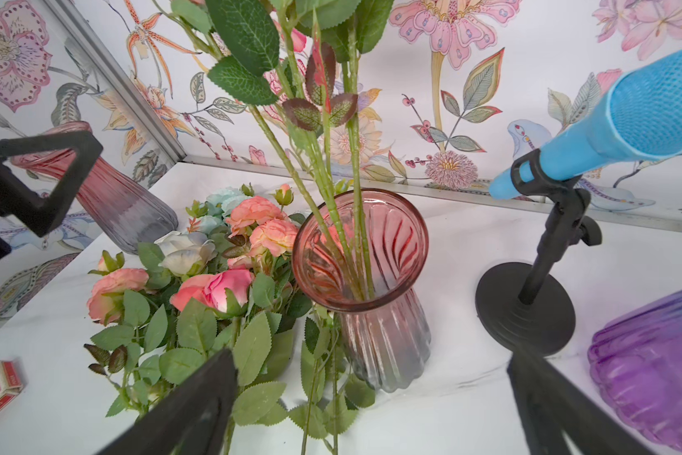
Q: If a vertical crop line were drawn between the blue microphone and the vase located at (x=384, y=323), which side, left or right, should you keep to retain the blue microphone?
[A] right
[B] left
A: A
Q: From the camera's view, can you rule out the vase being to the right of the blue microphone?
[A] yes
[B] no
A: A
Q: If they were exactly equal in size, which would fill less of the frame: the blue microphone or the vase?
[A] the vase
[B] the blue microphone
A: A
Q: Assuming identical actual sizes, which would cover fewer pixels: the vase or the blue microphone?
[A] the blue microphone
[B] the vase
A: B
